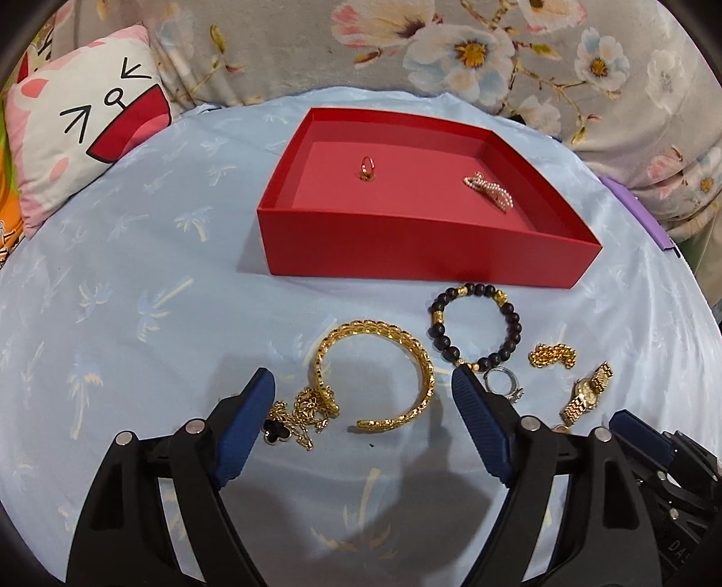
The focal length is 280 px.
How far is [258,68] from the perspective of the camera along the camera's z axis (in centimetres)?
37.6

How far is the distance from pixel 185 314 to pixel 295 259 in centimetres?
7.6

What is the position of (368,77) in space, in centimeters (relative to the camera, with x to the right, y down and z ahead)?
(1.5, -41.8, 42.0)

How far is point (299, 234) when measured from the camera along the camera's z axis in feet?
0.472

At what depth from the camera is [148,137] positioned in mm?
318

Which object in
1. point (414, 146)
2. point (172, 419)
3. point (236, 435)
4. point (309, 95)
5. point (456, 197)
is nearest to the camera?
point (236, 435)

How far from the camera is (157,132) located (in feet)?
1.079

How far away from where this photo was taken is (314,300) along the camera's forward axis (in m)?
0.159

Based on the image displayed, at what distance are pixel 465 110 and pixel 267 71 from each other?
15.08 inches

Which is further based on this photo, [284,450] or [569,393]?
[569,393]

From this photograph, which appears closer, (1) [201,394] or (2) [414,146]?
(1) [201,394]

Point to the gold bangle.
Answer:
(377,375)

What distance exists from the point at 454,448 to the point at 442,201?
211mm

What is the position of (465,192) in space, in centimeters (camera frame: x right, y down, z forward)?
(10.9, -10.6, 26.3)

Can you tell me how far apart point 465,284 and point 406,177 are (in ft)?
0.490

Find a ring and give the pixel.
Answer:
(366, 167)

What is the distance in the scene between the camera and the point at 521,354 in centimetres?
14.7

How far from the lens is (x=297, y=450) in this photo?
10.7 centimetres

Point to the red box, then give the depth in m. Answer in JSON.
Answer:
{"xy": [428, 244], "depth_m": 0.151}

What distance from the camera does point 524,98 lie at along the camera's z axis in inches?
16.17
